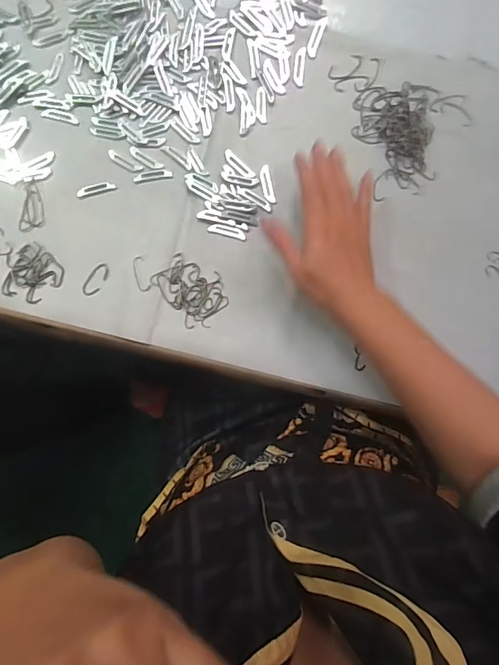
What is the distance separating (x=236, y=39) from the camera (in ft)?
1.50

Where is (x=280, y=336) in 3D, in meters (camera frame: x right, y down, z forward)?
(0.033, 0.004, 0.452)

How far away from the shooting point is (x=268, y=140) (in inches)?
18.03

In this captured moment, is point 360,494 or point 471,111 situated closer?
point 360,494

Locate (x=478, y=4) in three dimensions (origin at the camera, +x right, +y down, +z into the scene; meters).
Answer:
(0.241, -0.345, 0.447)

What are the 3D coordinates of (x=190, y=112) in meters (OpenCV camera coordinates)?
(-0.064, -0.238, 0.460)

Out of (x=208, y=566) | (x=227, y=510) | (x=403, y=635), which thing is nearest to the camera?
(x=403, y=635)

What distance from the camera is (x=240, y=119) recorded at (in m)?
0.46

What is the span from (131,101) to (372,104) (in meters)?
0.26

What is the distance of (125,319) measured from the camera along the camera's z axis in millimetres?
462

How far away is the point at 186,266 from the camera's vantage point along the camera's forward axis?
45.8 cm

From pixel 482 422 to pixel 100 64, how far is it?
51.5 cm

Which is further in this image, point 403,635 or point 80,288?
point 80,288

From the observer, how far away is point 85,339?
0.47 meters

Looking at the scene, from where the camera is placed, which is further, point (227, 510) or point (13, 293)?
point (13, 293)

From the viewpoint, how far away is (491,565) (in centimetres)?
23.0

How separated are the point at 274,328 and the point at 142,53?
32.8 centimetres

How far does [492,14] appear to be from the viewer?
0.44 metres

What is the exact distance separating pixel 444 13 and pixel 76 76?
399mm

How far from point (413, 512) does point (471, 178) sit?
35.0 cm

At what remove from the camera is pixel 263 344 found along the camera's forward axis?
454mm

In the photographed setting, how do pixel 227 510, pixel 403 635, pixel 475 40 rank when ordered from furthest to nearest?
pixel 475 40, pixel 227 510, pixel 403 635

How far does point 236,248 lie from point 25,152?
0.26m
